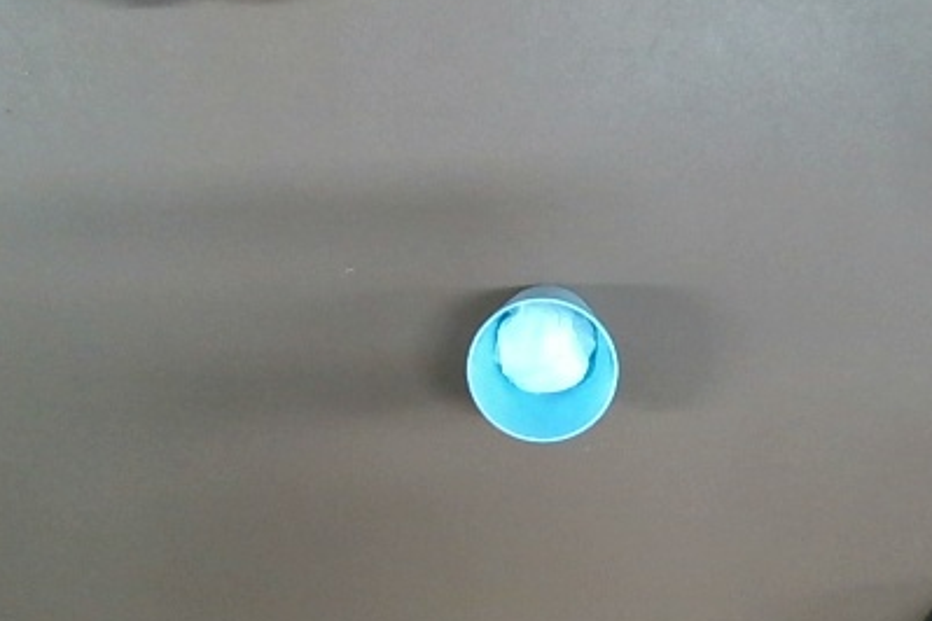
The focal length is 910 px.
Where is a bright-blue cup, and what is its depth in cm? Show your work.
Location: (543, 419)
Edges: (495, 312), (591, 427)
Size in the image = √((591 − 495)² + (427 − 312)²) = 150 px
Physical size ≈ 8.7 cm
Distance = focal length × physical size / size in the image = 910 × 8.7 / 150 = 52.8 cm
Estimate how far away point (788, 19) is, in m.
0.485
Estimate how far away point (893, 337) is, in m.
0.534
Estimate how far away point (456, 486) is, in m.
0.559
